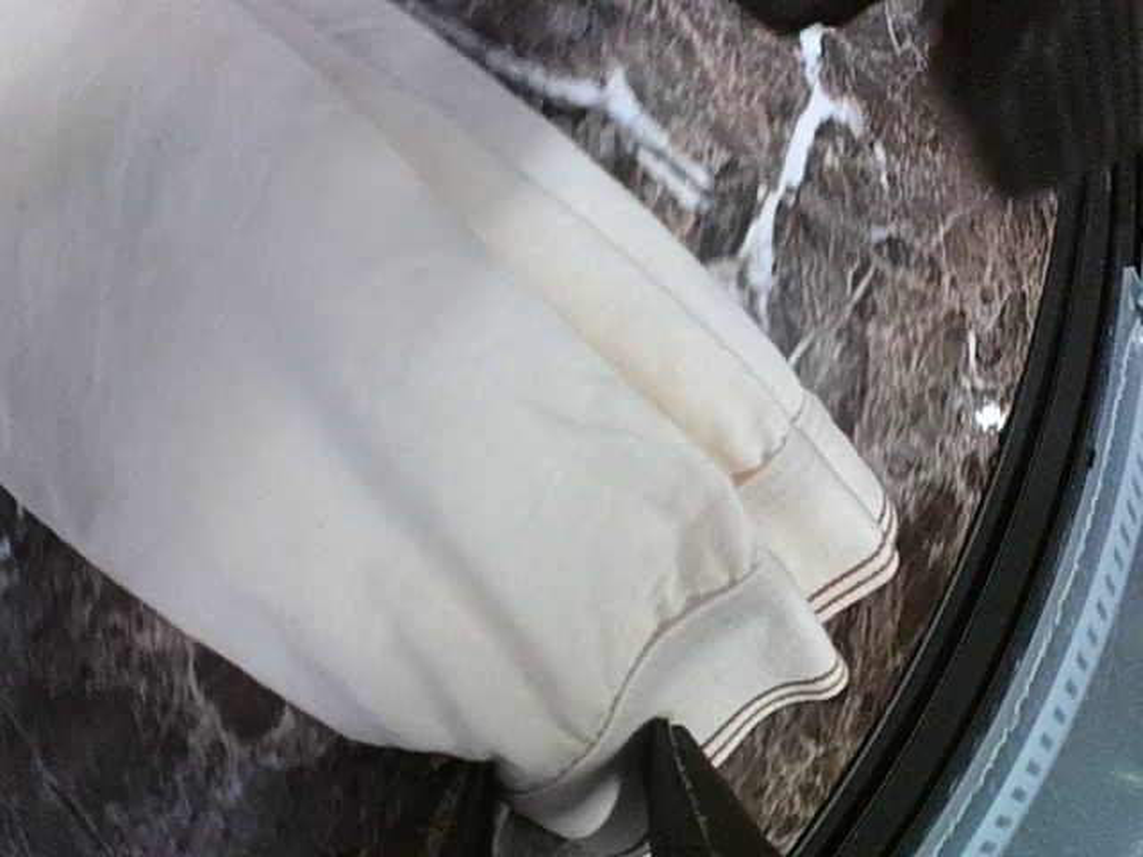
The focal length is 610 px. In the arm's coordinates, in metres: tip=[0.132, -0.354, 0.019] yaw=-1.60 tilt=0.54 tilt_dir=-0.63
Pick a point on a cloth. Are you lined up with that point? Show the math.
Cloth: pixel (367, 382)
Where the gripper would land: (570, 755)
Error right in the picture ≈ -0.030 m
Error up in the picture ≈ 0.061 m
Picture right, in the arm's axes = (cos(yaw), sin(yaw)) = (cos(-1.60), sin(-1.60)) = (-0.029, -1.000)
Picture up, in the arm's axes = (-sin(yaw), cos(yaw)) = (1.000, -0.029)
Move = error right × picture right + error up × picture up = -0.030 × (-0.029, -1.000) + 0.061 × (1.000, -0.029) = (0.062, 0.028) m
New position = tip + move = (0.132, -0.354) + (0.062, 0.028) = (0.194, -0.326) m
Length of the move = √(0.062² + 0.028²) = 0.068 m
Lined up (within 0.02 m)? 0.068 ≥ 0.02, so no
